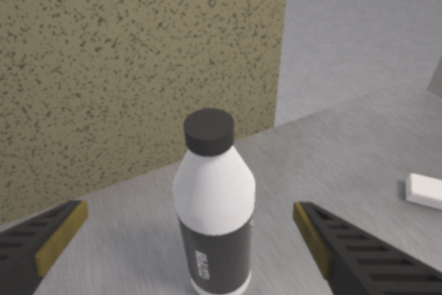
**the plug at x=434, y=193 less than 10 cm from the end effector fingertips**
No.

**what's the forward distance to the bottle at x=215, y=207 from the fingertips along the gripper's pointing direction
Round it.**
6 cm.

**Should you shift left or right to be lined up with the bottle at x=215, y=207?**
Right.

